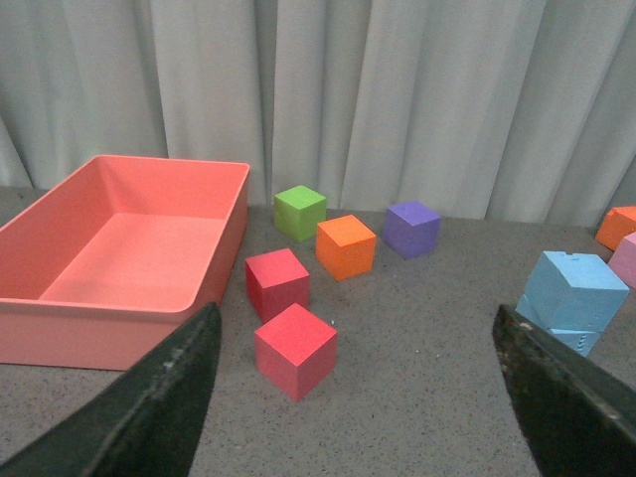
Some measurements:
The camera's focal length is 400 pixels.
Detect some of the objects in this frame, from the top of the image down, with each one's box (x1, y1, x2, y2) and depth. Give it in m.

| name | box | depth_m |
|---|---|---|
| gray curtain | [0, 0, 636, 227] | 0.634 |
| pink plastic bin | [0, 156, 249, 370] | 0.555 |
| green cube | [274, 186, 327, 241] | 0.595 |
| purple cube | [383, 201, 441, 259] | 0.573 |
| orange cube | [595, 206, 636, 250] | 0.641 |
| orange cube | [316, 215, 377, 281] | 0.520 |
| pink cube | [608, 233, 636, 288] | 0.584 |
| pink cube | [245, 248, 309, 323] | 0.451 |
| light blue cube | [524, 251, 629, 333] | 0.385 |
| pink cube | [254, 304, 337, 401] | 0.371 |

